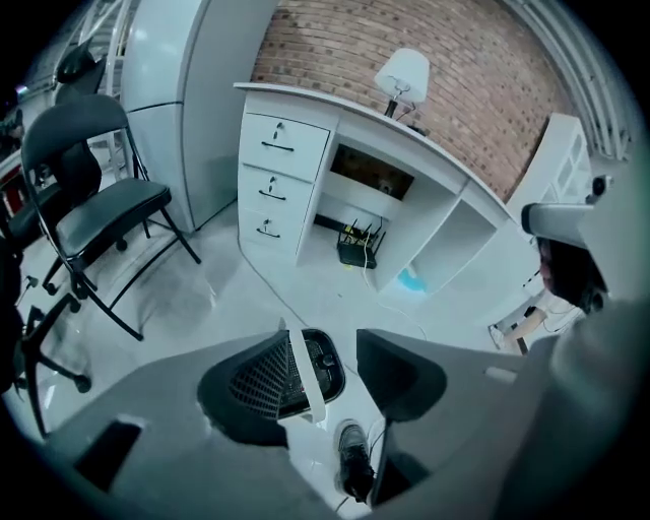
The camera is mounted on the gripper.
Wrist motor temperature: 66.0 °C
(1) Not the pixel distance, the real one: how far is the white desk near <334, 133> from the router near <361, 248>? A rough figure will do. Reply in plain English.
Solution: The Euclidean distance from the white desk near <334, 133> to the router near <361, 248> measures 0.79 m.
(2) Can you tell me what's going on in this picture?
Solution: It's a wide-angle view of a room with a white desk against a brick wall, a lamp on top, black chairs to the left, and gripper parts in the foreground.
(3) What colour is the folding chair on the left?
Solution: Black
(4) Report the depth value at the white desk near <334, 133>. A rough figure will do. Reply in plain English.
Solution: The white desk near <334, 133> lies at roughly 0.41 m from the camera.
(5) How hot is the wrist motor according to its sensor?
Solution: The wrist motor temperature reads 66.0 °C.
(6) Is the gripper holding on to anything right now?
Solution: No, the gripper doesn't appear to be holding anything.
